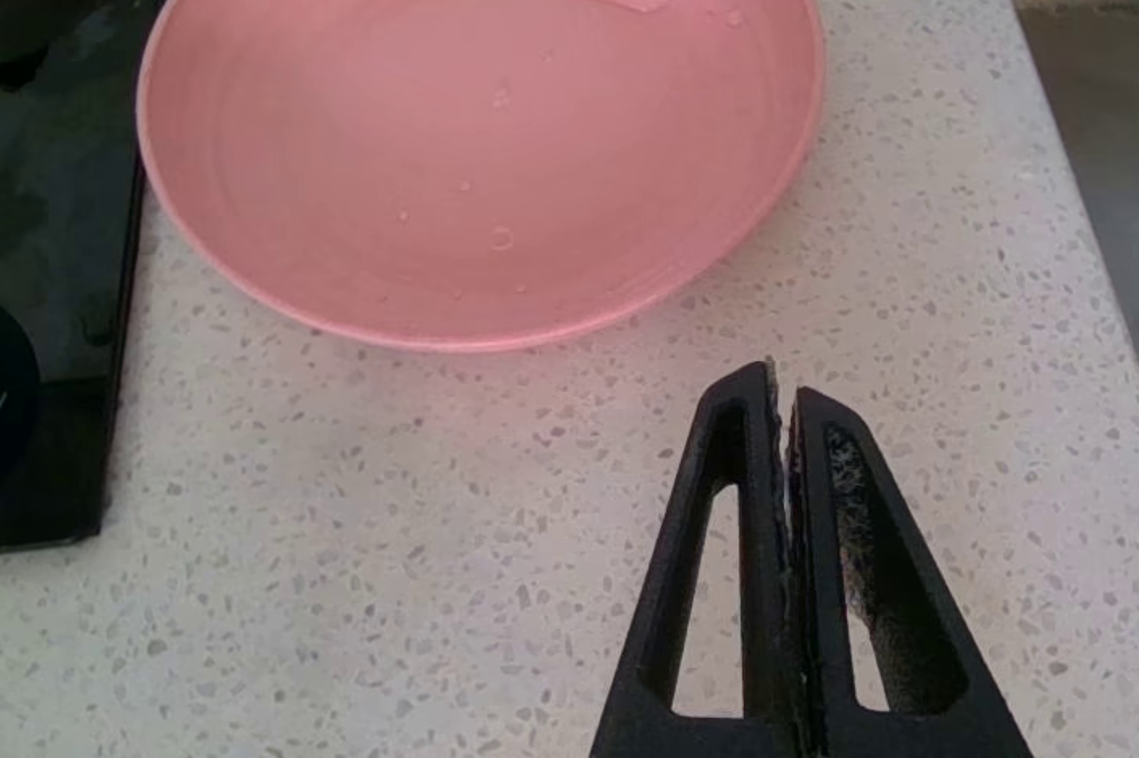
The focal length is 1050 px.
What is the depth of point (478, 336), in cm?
28.0
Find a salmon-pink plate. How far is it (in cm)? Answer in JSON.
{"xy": [484, 99], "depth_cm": 34.7}
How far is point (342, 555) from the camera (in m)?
0.27
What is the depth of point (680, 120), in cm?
33.8
